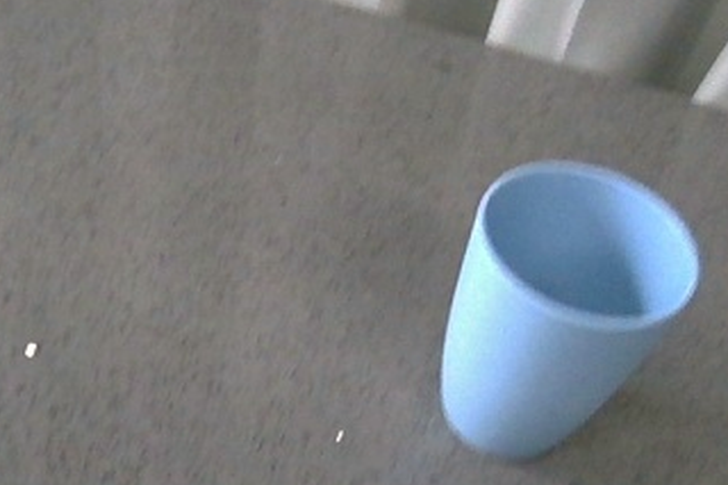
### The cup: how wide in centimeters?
~6.9 cm.

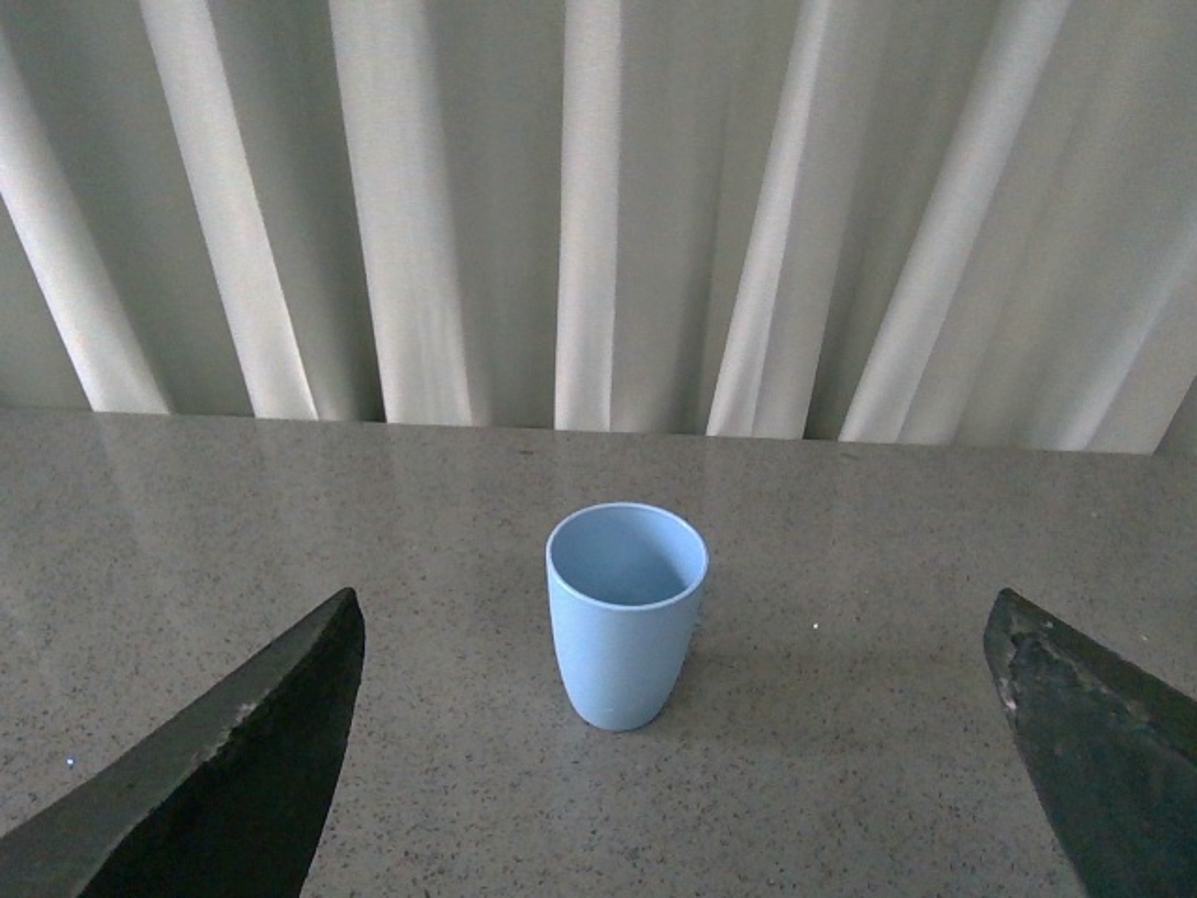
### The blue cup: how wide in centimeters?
~6.8 cm.

